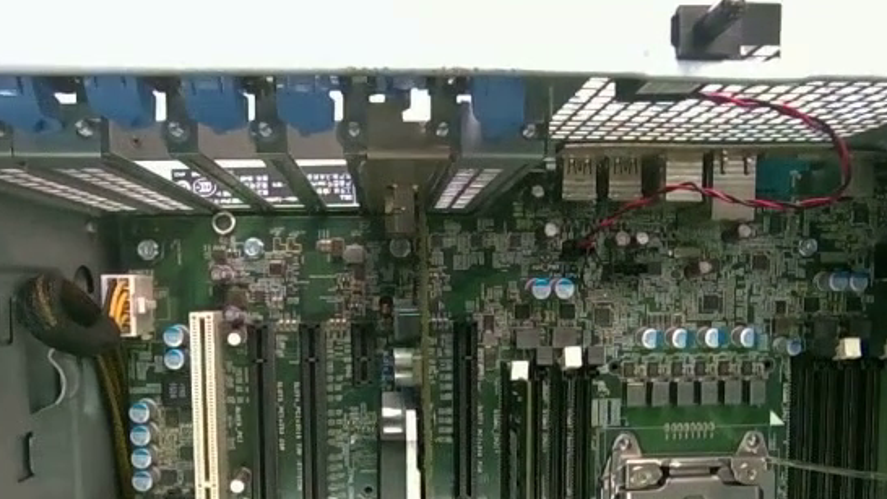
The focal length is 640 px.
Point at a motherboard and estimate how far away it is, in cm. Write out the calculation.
Position in the image: (536, 363)
Edges: (131, 383), (790, 394)
Size in pixels = √((790 − 131)² + (394 − 383)²) = 659 px
Physical size ≈ 27.4 cm
Depth = focal length × physical size ÷ size in pixels = 640 × 27.4 ÷ 659 = 26.6 cm
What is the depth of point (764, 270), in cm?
26.6
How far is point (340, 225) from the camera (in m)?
0.26
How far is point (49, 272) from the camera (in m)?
0.21
